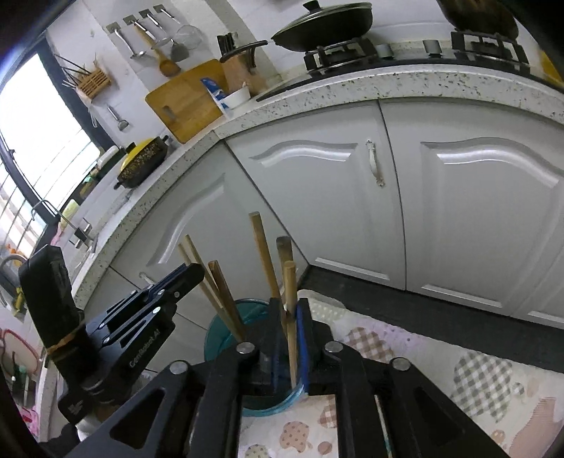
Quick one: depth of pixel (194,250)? ~19.9 centimeters
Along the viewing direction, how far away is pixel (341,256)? ~77.9 centimeters
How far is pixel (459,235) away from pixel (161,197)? ~71.7 centimeters
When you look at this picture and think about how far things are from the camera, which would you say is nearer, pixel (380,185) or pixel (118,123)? Pixel (380,185)
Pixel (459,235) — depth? ~37.1 centimeters
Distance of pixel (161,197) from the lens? ~47.3 centimeters
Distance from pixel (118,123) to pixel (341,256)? ~117.3 centimeters
